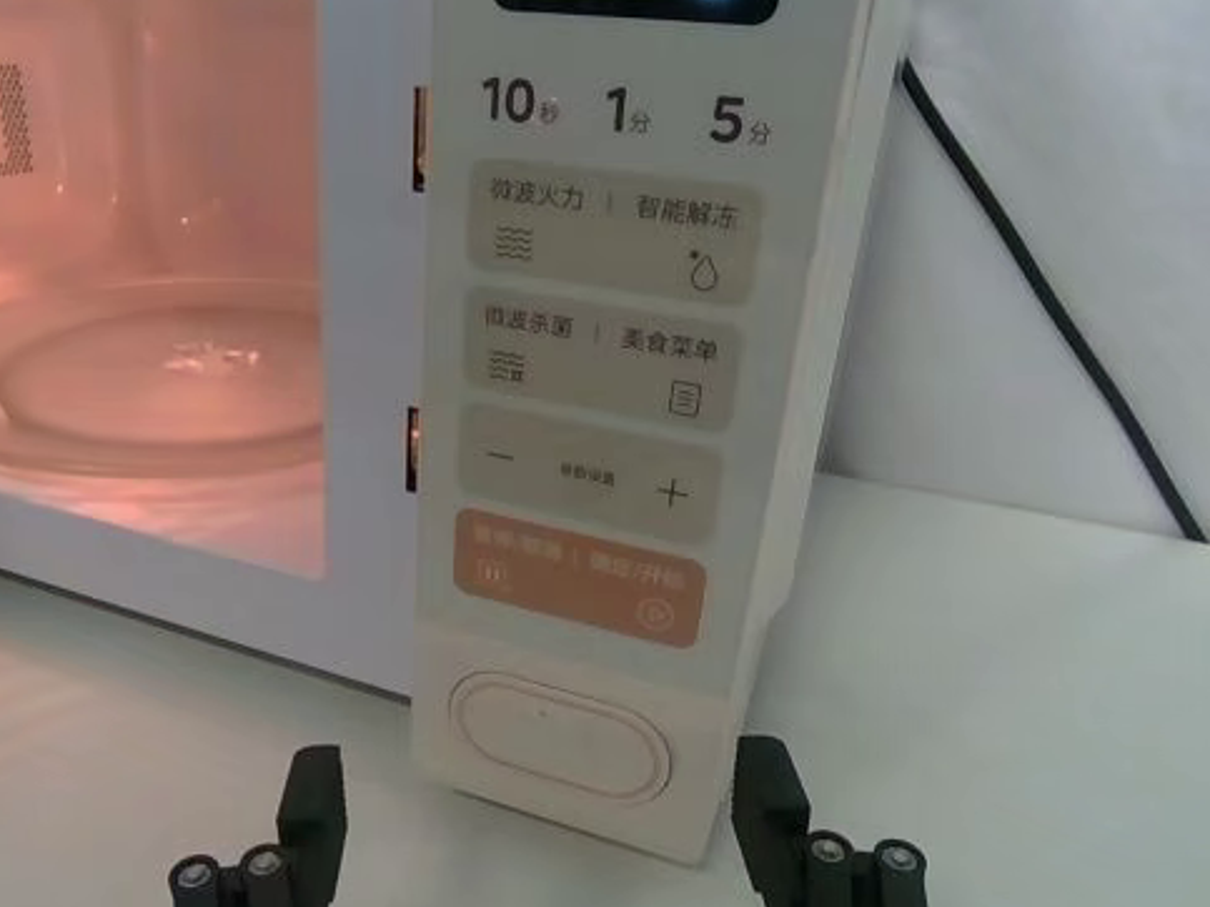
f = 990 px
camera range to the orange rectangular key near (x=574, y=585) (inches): 8.9
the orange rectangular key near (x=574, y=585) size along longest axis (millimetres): 58
